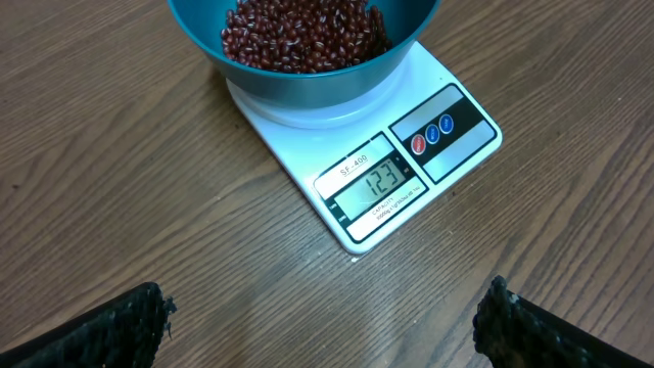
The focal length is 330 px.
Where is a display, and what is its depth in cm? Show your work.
Position in the image: (375, 184)
Edge pixels: (342, 209), (397, 168)
Size in pixels = √((397 − 342)² + (209 − 168)²) = 69 px
True size ≈ 5.0 cm
Depth = focal length × true size / size in pixels = 330 × 5.0 / 69 = 23.9 cm
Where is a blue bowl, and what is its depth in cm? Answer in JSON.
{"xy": [302, 91], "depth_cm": 18.8}
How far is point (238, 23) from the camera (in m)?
0.240
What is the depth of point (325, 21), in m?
0.236
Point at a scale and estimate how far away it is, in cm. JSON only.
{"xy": [395, 143], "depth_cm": 24.7}
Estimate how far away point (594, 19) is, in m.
0.310
